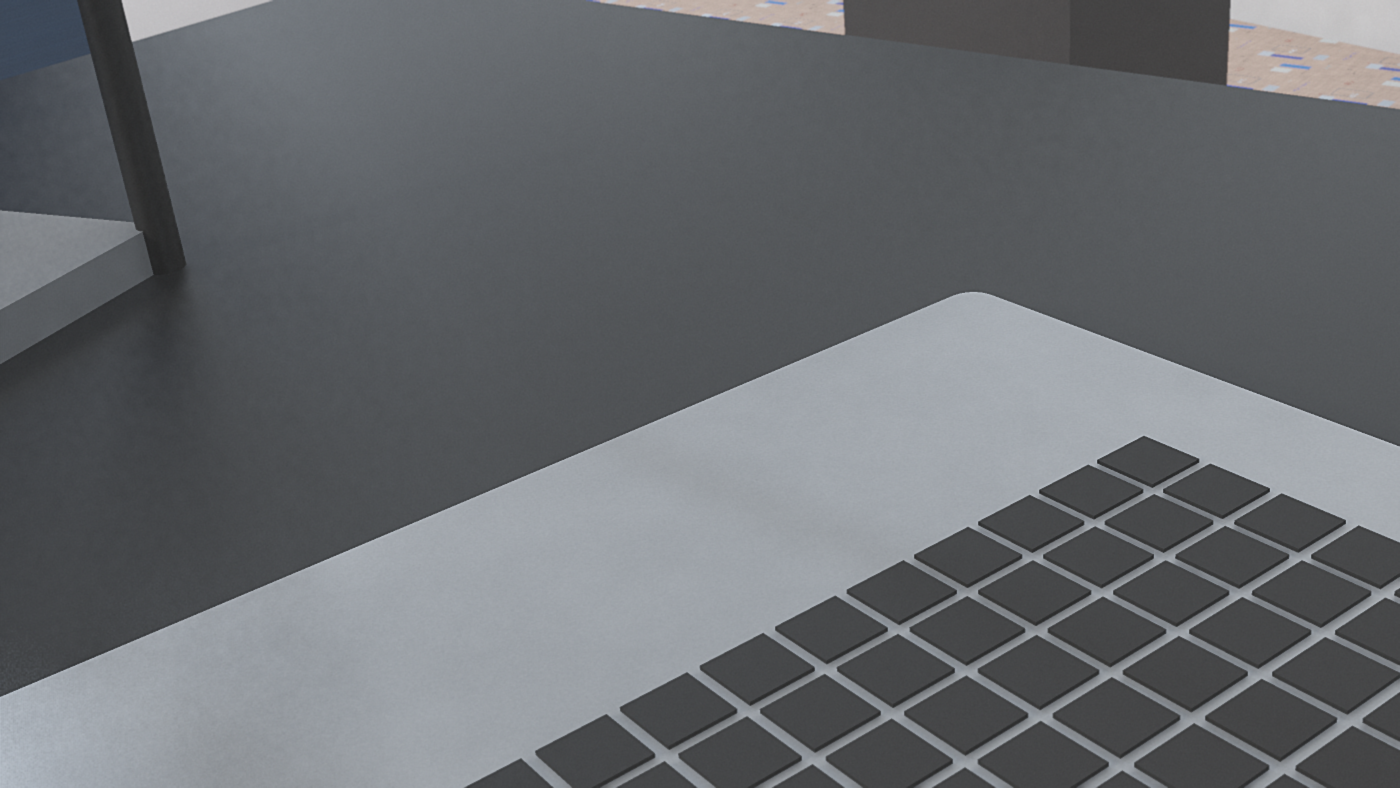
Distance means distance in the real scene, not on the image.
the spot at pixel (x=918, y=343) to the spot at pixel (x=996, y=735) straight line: 16.7 cm
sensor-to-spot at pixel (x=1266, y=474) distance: 38.1 cm
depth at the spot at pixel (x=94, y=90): 81.9 cm
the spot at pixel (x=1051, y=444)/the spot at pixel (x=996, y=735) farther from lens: the spot at pixel (x=1051, y=444)
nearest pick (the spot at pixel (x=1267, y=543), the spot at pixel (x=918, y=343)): the spot at pixel (x=1267, y=543)
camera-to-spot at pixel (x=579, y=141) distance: 67.9 cm
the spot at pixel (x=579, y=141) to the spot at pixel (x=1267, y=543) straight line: 38.6 cm
